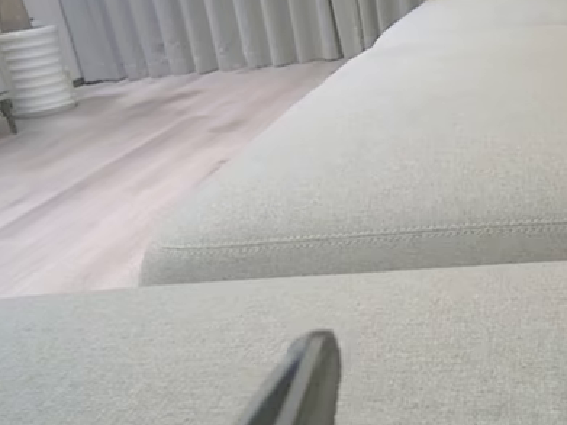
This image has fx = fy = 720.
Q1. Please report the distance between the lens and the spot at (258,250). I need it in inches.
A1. 27.1 inches.

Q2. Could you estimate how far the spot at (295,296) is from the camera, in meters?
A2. 0.462 meters.

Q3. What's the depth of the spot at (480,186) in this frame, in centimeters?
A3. 65.6 centimeters.

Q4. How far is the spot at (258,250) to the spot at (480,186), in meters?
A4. 0.215 meters.

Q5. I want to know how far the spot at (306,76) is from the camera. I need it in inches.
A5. 143.9 inches.

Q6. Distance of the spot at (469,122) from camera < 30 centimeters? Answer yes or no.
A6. No.

